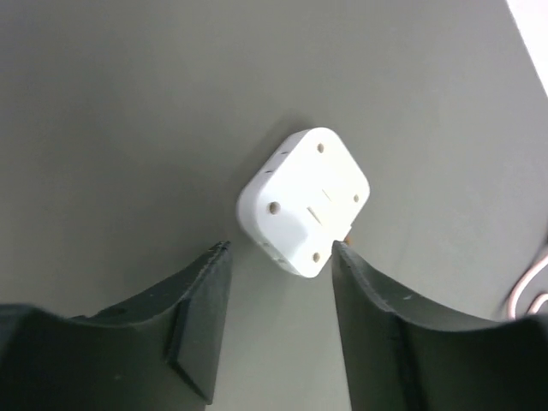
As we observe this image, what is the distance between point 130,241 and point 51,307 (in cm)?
3.4

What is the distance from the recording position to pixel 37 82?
11.0cm

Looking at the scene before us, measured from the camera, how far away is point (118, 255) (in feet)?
0.421

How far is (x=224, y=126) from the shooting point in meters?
0.150

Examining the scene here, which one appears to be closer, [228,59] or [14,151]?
[14,151]

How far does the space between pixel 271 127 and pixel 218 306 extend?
88mm

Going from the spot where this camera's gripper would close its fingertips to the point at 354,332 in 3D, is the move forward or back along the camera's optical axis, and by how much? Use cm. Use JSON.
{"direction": "back", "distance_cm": 4.5}

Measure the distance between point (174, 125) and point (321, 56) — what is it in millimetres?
92

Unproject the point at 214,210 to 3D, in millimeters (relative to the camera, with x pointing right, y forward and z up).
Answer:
(-29, 150, -2)

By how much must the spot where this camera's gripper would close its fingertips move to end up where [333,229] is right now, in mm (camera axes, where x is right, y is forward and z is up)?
(27, 22, 7)

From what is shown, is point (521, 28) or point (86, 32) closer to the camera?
point (86, 32)

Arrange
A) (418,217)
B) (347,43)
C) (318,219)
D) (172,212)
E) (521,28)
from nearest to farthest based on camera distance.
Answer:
(172,212) → (318,219) → (347,43) → (418,217) → (521,28)

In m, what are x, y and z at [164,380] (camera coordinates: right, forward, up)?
(-0.024, 0.070, -0.037)

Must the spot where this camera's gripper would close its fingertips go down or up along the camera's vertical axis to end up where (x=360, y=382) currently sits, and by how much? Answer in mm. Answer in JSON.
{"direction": "down", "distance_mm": 32}

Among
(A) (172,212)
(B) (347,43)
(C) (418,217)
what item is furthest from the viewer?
(C) (418,217)

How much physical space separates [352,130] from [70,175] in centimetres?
14.5

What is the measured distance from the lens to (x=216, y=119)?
148 millimetres

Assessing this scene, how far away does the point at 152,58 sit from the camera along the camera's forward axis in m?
0.131

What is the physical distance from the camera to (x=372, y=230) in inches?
8.39

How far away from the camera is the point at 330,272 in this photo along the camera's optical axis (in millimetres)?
194

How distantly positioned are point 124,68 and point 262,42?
0.066 meters

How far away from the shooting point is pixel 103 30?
0.394ft

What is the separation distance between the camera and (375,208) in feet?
0.700

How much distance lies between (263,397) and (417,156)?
18.3 centimetres

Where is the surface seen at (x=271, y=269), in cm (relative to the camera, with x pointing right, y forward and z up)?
(-0.4, 16.9, -3.2)

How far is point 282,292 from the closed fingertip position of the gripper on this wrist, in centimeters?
3.6
